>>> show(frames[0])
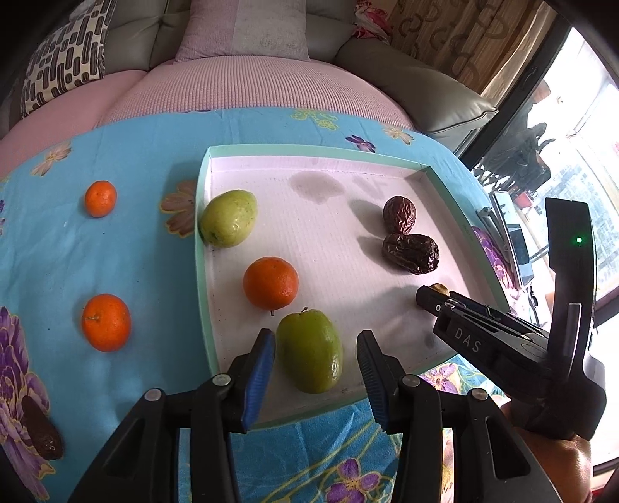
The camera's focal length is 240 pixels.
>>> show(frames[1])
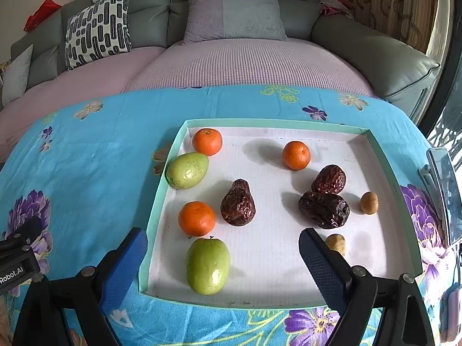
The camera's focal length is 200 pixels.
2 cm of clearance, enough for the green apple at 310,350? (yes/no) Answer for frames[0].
No.
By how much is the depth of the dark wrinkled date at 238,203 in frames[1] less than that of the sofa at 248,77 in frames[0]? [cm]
16.7
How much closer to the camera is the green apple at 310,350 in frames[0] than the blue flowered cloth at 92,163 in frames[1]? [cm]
15.3
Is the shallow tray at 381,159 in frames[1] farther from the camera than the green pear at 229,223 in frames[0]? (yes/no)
Yes.
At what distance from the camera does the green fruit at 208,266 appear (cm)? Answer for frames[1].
14.2
